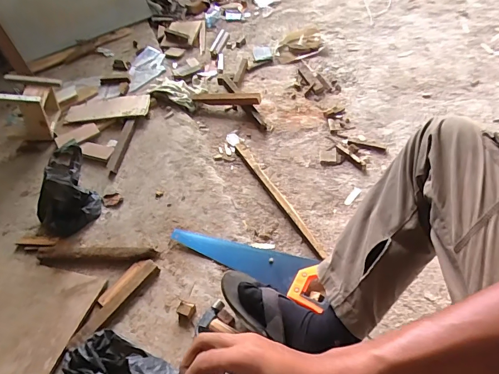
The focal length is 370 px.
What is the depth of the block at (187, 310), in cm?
75.3
